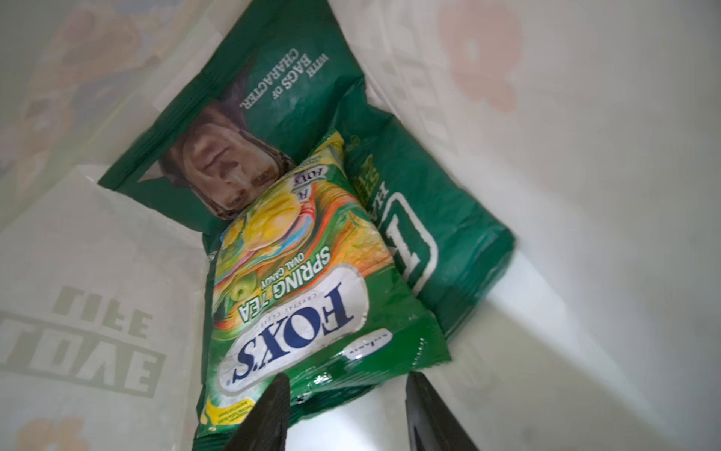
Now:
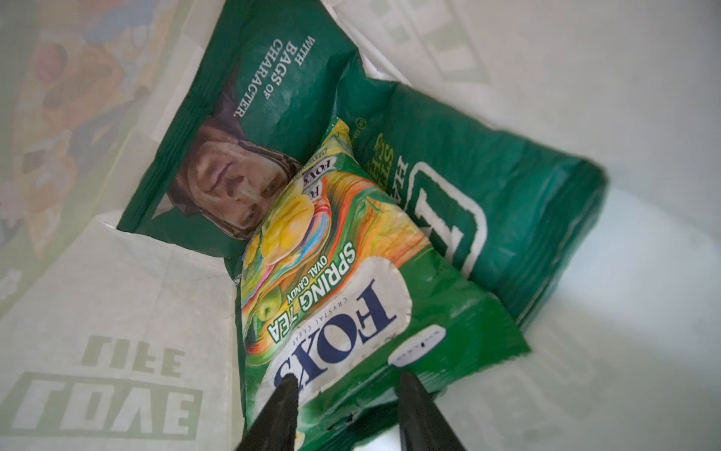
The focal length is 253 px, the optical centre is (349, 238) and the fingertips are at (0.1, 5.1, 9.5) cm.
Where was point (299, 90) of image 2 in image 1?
[306, 99]
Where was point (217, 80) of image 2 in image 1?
[229, 69]
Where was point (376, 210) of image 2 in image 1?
[354, 224]
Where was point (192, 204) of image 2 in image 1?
[182, 177]
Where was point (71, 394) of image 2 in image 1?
[41, 338]
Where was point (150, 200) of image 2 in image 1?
[139, 164]
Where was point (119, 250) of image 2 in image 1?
[98, 205]
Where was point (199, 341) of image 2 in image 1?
[167, 308]
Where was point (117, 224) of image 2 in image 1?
[99, 178]
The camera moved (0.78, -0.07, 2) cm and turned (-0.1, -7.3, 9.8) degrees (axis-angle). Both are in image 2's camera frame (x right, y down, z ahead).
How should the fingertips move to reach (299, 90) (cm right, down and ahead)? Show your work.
Match in image 1: (306, 99)
Lens distortion: small, but non-square pixels can throw off triangulation
Depth ≈ 15.2 cm
Right of the camera ≈ -3.0 cm
Down from the camera ≈ -8.3 cm
From the fingertips = (right, down, depth) − fingertips = (-3.0, -8.3, 15.2) − (0.1, 5.1, 9.5) = (-3.1, -13.4, 5.7) cm
Between the fingers? no
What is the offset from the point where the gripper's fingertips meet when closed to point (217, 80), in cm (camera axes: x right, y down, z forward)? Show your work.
Match in image 1: (229, 69)
Lens distortion: small, but non-square pixels can throw off triangulation
Depth ≈ 14.1 cm
Right of the camera ≈ -7.4 cm
Down from the camera ≈ -8.2 cm
From the fingertips = (right, down, depth) − fingertips = (-7.4, -8.2, 14.1) − (0.1, 5.1, 9.5) = (-7.5, -13.3, 4.6) cm
Between the fingers? no
